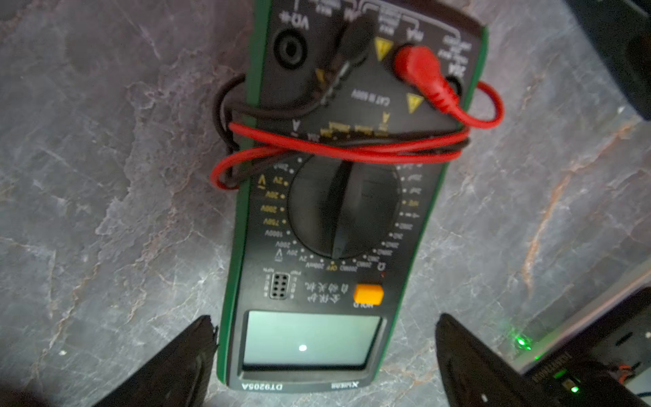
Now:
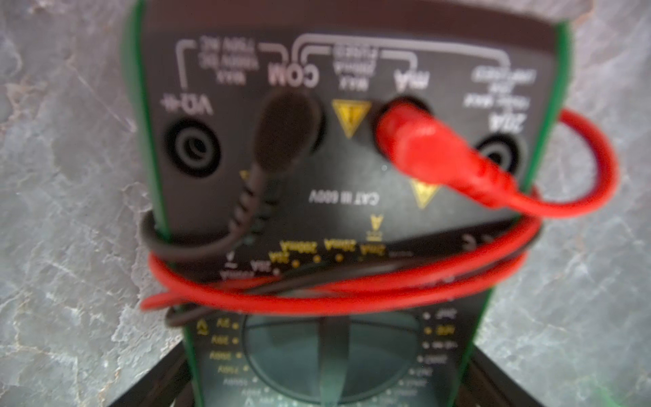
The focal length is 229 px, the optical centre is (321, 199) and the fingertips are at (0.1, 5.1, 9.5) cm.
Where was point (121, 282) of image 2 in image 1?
[113, 174]
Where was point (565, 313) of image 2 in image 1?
[461, 223]
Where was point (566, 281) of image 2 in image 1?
[461, 197]
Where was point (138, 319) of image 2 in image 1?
[124, 212]
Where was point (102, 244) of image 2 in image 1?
[99, 135]
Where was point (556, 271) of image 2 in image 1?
[455, 189]
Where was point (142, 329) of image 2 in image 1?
[127, 223]
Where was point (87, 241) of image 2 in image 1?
[85, 131]
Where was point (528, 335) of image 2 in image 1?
[438, 240]
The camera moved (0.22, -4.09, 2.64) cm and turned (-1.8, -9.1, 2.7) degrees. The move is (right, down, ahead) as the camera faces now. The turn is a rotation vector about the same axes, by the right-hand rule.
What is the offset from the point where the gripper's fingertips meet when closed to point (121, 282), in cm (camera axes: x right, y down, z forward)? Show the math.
In image 1: (113, 174)
Lens distortion: small
Corrected for the turn = (113, 174) rotated by (1.8, 9.1, -2.7) degrees = (170, 178)
Parallax in y = 178 - 282 = -104 px
Pixels from centre = 178 - 199 = -21 px
Depth = (focal length * move down - pixels from centre * move ahead) / parallax = (229 * (-4.09) - (-21) * 2.64) / (-104) = (-936.61 - (-55.44)) / (-104) = -881.17 / (-104) = 8.5 cm
Right of the camera ~ -7.4 cm
Down from the camera ~ 2.9 cm
Offset = (right, down, depth) - fingertips = (-7.4, 2.9, 8.5) - (0.1, 5.1, 9.5) = (-7.5, -2.2, -1.0) cm
Between the fingers? no
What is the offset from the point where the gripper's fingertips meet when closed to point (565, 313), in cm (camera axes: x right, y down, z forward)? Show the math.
In image 1: (461, 223)
Lens distortion: small
Corrected for the turn = (461, 223) rotated by (1.8, 9.1, -2.7) degrees = (517, 210)
Parallax in y = 210 - 313 = -103 px
Pixels from centre = 210 - 199 = 11 px
Depth = (focal length * move down - pixels from centre * move ahead) / parallax = (229 * (-4.09) - 11 * 2.64) / (-103) = (-936.61 - 29.04) / (-103) = -965.65 / (-103) = 9.4 cm
Right of the camera ~ 10.1 cm
Down from the camera ~ 4.4 cm
Offset = (right, down, depth) - fingertips = (10.1, 4.4, 9.4) - (0.1, 5.1, 9.5) = (10.0, -0.7, -0.1) cm
Between the fingers? no
